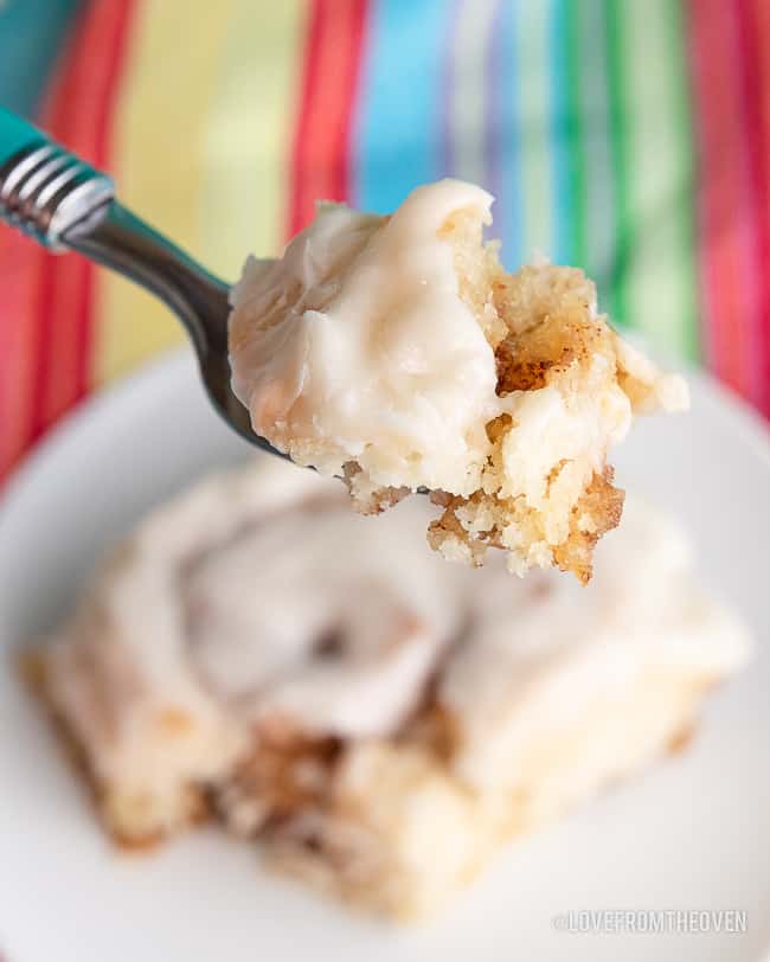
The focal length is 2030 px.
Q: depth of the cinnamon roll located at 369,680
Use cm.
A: Around 27.8 cm
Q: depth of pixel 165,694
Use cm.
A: Around 28.2 cm
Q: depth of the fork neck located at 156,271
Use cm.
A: Around 25.8 cm
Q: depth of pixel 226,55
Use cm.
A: Around 37.9 cm
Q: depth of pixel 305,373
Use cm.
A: Around 21.5 cm
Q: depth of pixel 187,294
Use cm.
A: Around 25.7 cm
